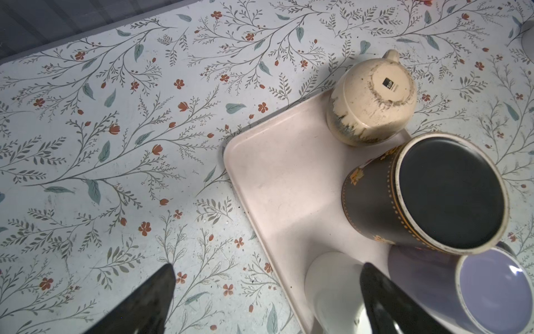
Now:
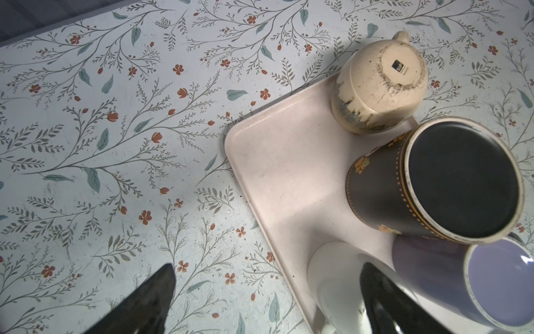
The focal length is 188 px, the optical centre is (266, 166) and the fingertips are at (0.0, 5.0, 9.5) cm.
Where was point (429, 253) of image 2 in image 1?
[423, 263]
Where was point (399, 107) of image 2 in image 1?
[390, 122]
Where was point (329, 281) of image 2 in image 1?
[326, 291]
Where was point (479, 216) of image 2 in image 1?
[468, 227]
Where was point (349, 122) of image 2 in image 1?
[344, 134]
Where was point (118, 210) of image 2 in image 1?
[118, 221]
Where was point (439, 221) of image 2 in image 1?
[429, 233]
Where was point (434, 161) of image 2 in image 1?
[423, 174]
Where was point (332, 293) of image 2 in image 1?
[329, 304]
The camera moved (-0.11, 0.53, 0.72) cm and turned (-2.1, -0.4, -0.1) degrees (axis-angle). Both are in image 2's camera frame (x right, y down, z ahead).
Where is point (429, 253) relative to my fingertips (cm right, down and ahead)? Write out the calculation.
In image 1: (423, 263)
Lens distortion: small
Without the rotation = (423, 263) rotated by (2.1, 0.4, 0.1) degrees = (422, 255)
Disparity in x = 422 - 429 = -7 px, too small to triangulate
Estimated depth ≈ 20.3 cm
Right of the camera ≈ 17.7 cm
Down from the camera ≈ 8.8 cm
From the fingertips = (right, down, depth) - fingertips = (17.7, 8.8, 20.3) - (0.0, 5.0, 9.5) = (17.7, 3.8, 10.8) cm
Would closing now pinch that exact spot? no
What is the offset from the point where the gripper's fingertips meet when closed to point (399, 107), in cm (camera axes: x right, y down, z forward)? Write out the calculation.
In image 1: (390, 122)
Lens distortion: small
Without the rotation = (390, 122) rotated by (2.1, 0.4, 0.1) degrees = (393, 115)
Disparity in y = 115 - 107 = 8 px, too small to triangulate
Estimated depth ≈ 20.7 cm
Right of the camera ≈ 14.7 cm
Down from the camera ≈ -6.1 cm
From the fingertips = (right, down, depth) - fingertips = (14.7, -6.1, 20.7) - (0.0, 5.0, 9.5) = (14.7, -11.1, 11.2) cm
Would closing now pinch that exact spot? no
